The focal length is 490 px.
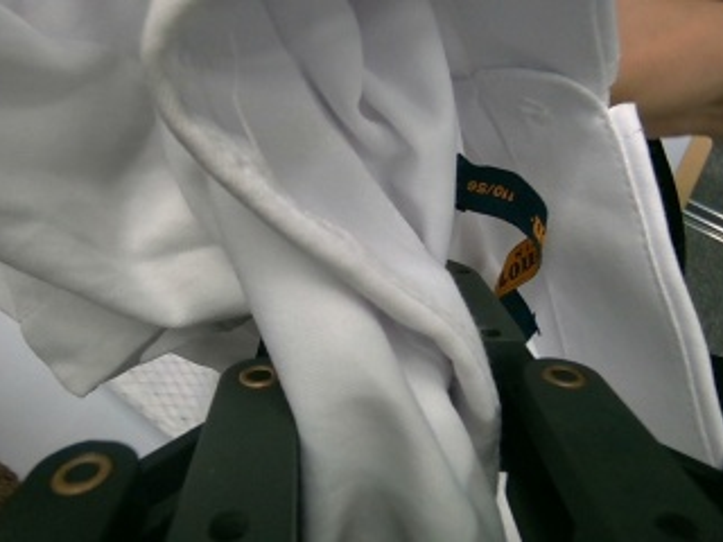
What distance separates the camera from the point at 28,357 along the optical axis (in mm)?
272

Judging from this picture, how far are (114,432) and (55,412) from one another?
3.6 cm

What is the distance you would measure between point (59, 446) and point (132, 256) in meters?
0.219

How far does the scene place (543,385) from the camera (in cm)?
7.2

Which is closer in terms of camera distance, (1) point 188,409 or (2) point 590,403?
(2) point 590,403

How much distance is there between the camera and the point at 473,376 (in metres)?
0.074

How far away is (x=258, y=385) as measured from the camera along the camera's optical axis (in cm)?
7.3

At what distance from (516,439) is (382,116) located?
0.199ft

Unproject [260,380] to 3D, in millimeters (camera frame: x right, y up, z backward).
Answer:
(-16, -17, -77)

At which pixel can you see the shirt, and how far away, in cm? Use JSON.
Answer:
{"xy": [351, 373], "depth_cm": 6.8}

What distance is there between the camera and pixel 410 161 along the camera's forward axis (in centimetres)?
9.4

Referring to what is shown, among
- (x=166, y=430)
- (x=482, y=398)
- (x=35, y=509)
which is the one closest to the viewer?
(x=35, y=509)

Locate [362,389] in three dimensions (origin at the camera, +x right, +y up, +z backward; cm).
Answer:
(0.0, -1.6, -6.7)

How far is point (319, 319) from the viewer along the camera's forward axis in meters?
0.071

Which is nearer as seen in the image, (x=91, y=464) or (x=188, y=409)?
(x=91, y=464)

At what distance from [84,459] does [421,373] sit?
0.047 meters

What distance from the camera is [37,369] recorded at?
26.9 cm

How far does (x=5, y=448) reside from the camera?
0.808ft
